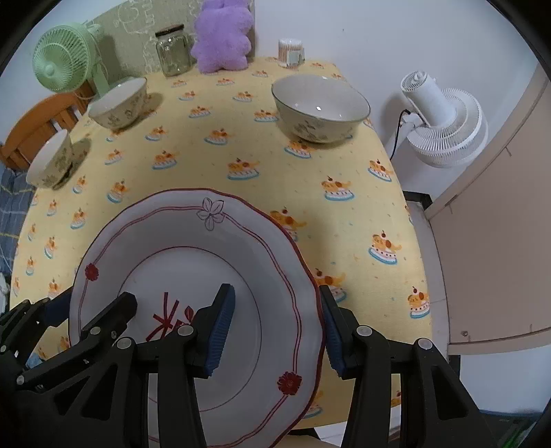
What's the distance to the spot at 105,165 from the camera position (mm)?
approx. 252mm
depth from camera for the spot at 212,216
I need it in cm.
approx. 12.3cm
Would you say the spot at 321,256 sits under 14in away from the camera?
yes
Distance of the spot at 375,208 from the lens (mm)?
approx. 232mm
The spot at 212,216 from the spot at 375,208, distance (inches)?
approx. 7.6in
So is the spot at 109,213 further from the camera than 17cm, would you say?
yes
